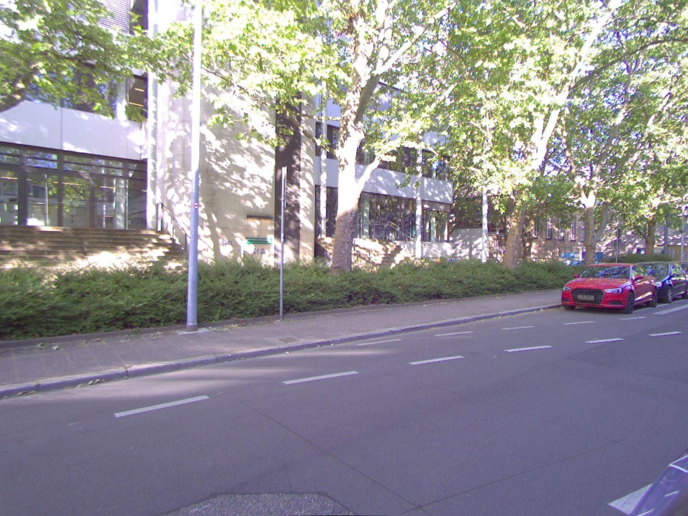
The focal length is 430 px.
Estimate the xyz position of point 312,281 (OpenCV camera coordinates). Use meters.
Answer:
(-0.79, 0.58, 10.67)

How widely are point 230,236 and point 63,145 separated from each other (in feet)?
25.9

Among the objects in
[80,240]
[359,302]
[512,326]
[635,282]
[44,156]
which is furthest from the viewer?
[44,156]

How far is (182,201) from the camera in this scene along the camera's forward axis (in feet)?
53.9

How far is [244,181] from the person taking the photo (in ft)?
57.7

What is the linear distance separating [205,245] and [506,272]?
11.6 meters

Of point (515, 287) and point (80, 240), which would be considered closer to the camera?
point (80, 240)

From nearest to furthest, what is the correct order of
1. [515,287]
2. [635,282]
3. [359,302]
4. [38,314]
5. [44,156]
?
1. [38,314]
2. [359,302]
3. [635,282]
4. [515,287]
5. [44,156]

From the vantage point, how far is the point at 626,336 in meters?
8.24

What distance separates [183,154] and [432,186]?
2124cm

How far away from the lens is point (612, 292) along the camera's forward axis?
12000mm

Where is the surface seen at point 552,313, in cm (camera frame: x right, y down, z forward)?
(572, 146, 1178)

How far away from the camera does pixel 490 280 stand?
15.4 metres

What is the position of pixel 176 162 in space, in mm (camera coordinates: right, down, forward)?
(-6469, -3554, 16435)

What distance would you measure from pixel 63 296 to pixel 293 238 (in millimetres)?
11983

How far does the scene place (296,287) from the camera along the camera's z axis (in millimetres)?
10214

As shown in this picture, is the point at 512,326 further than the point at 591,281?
No

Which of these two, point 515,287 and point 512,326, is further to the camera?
point 515,287

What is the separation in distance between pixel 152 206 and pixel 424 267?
10.4 meters

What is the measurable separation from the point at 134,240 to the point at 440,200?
80.3ft

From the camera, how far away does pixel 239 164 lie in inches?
684

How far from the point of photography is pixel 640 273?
12.7 meters

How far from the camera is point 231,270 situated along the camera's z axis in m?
9.45
